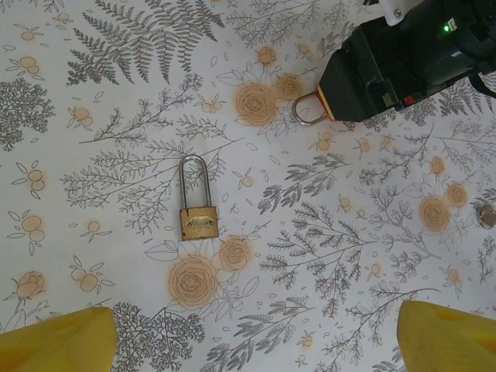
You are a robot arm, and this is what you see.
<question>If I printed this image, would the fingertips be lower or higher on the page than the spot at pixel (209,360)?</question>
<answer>higher</answer>
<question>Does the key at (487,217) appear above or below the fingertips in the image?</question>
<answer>above</answer>
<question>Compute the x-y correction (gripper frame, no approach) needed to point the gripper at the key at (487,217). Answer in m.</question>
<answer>0.265 m right and 0.108 m down</answer>
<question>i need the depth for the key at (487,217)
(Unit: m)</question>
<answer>around 0.368 m</answer>
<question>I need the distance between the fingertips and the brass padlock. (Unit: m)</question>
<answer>around 0.181 m</answer>
